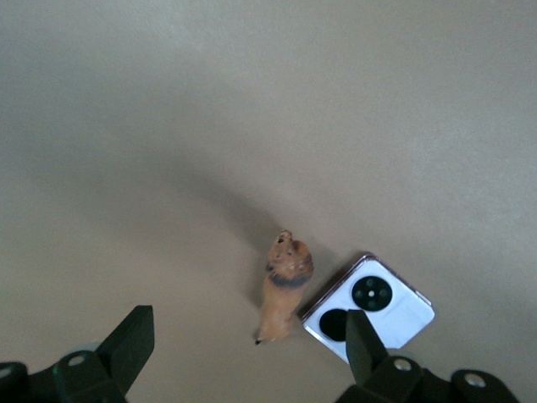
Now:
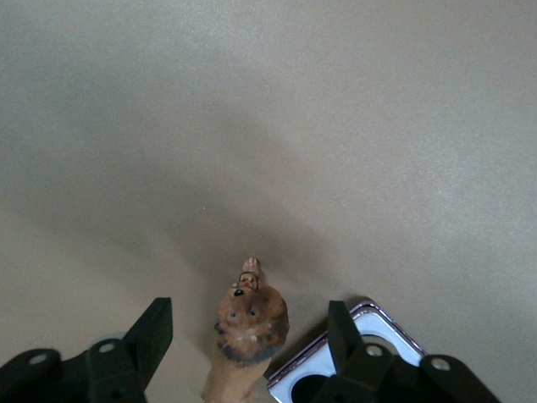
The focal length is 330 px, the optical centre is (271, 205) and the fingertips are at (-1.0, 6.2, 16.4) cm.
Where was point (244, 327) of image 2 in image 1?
[285, 262]
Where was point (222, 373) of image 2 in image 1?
[271, 301]
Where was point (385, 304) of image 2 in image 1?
[382, 255]
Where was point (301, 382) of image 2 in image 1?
[326, 315]
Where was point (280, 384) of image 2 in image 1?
[311, 318]
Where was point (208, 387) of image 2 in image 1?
[262, 317]
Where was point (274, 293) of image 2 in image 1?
[302, 245]
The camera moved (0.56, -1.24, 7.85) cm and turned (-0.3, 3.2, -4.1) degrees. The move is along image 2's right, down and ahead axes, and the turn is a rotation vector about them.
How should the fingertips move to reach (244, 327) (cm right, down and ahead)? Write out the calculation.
Match in image 1: (285, 262)
Lens distortion: small
Without the rotation = (285, 262) rotated by (0.3, -3.2, 4.1) degrees = (263, 260)
Parallax in y = 260 − 327 = -67 px
Pixels from centre = 260 − 205 = 55 px
Depth = (focal length × move down − pixels from centre × move ahead) ÷ parallax = (330 × (-1.24) − 55 × 7.85) ÷ (-67) = (-409.2 − 431.75) ÷ (-67) = -840.95 ÷ (-67) = 12.6 cm
Right of the camera = (x − centre x) × depth ÷ focal length = (244 − 271) × 12.6 ÷ 330 = -1.0 cm
Down from the camera = (y − centre y) × depth ÷ focal length = (327 − 205) × 12.6 ÷ 330 = 4.7 cm
From the fingertips = (right, down, depth) − fingertips = (-1.0, 4.7, 12.6) − (-1.0, 6.2, 16.4) = (0.0, -1.5, -3.8) cm
Between the fingers? no
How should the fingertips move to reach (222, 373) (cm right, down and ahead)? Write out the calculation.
Match in image 1: (271, 301)
Lens distortion: small
Without the rotation = (271, 301) rotated by (0.3, -3.2, 4.1) degrees = (246, 298)
Parallax in y = 298 − 373 = -75 px
Pixels from centre = 298 − 205 = 93 px
Depth = (focal length × move down − pixels from centre × move ahead) ÷ parallax = (330 × (-1.24) − 93 × 7.85) ÷ (-75) = (-409.2 − 730.05) ÷ (-75) = -1139.25 ÷ (-75) = 15.2 cm
Right of the camera ≈ -2.3 cm
Down from the camera ≈ 7.9 cm
From the fingertips = (right, down, depth) − fingertips = (-2.3, 7.9, 15.2) − (-1.0, 6.2, 16.4) = (-1.3, 1.7, -1.2) cm
Between the fingers? maybe
